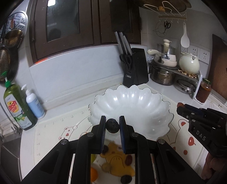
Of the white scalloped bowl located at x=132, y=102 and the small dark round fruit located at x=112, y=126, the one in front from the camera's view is the small dark round fruit.
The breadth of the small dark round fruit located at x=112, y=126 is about 1.8 cm.
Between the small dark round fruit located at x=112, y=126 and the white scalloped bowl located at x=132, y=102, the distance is 28.2 cm.
